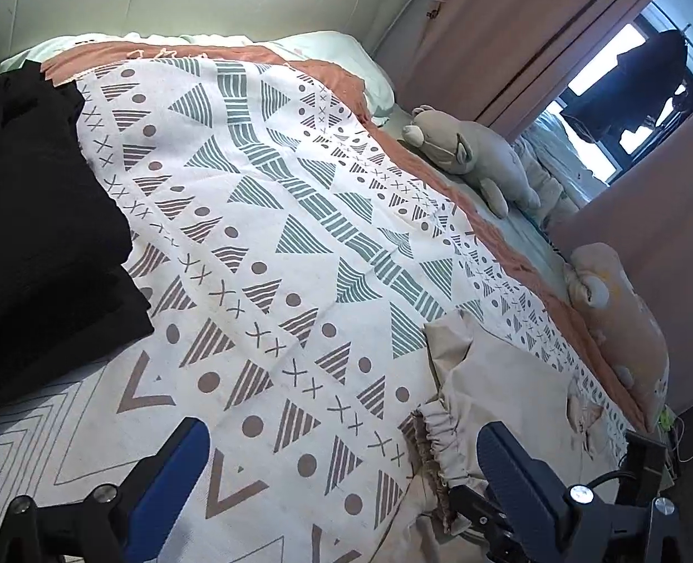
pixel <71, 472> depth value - 0.11 meters
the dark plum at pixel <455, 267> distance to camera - Not in this picture
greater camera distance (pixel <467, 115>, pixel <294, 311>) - Pixel <467, 115>
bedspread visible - 1
